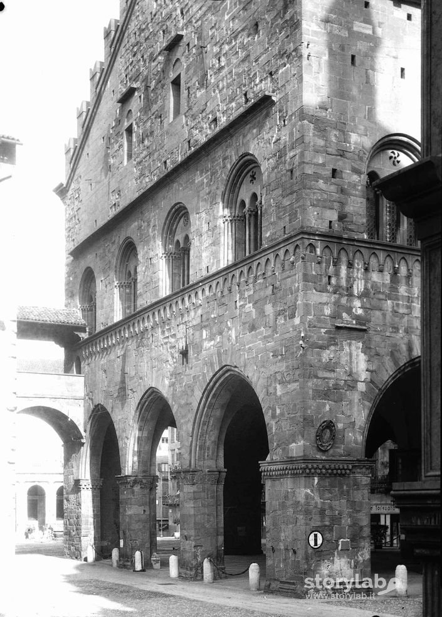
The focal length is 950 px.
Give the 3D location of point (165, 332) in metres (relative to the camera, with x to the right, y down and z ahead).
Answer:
(-1.45, 0.61, 24.67)

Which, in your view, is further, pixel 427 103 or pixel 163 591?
pixel 163 591

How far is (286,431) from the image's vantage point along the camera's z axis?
61.5 ft

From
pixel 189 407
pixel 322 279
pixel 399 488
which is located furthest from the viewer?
pixel 189 407

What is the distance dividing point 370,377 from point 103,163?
49.0ft

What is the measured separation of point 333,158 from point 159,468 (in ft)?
150

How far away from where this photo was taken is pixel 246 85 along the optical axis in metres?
21.5

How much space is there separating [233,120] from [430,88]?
1360 cm

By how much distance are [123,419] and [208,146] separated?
8.57 metres

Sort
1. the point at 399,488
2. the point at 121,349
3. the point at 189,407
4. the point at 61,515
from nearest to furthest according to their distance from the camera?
1. the point at 399,488
2. the point at 189,407
3. the point at 121,349
4. the point at 61,515

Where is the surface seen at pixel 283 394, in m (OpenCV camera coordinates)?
(1.24, 1.72, 18.98)

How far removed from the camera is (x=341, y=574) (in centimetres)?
1808

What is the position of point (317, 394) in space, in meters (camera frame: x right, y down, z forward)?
(1.87, 1.67, 18.42)

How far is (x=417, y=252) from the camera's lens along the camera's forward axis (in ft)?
65.0

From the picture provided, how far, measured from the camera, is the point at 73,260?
33.0m

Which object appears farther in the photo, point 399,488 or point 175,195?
point 175,195

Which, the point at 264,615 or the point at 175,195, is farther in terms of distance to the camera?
the point at 175,195

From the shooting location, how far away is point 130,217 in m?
27.9

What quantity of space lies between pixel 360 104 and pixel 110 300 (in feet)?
39.5

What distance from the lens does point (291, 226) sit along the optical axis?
63.2 ft

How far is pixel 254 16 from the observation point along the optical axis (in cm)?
2131

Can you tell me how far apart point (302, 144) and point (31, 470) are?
147 ft

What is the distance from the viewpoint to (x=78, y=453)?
101ft
